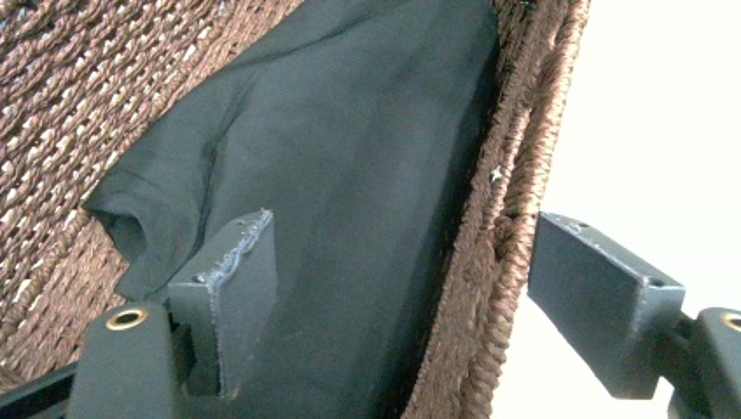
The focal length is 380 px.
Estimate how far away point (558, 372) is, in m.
0.22
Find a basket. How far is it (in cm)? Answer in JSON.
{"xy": [103, 58], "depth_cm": 23.7}
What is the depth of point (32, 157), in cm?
21.7
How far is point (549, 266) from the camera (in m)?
0.09
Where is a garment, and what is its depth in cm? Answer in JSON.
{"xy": [325, 135], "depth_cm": 21.8}
